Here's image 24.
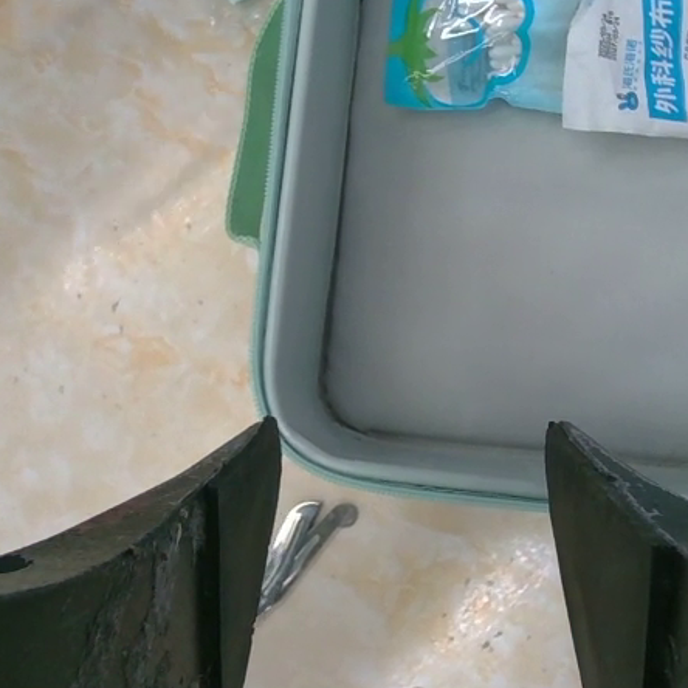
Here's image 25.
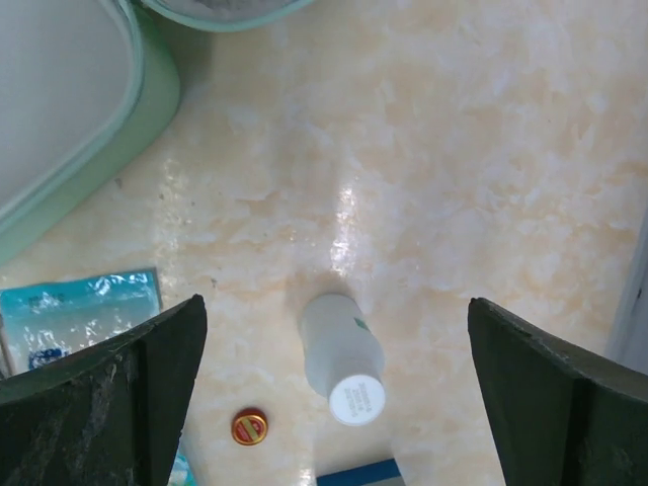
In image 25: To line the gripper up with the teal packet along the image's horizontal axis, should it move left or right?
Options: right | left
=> left
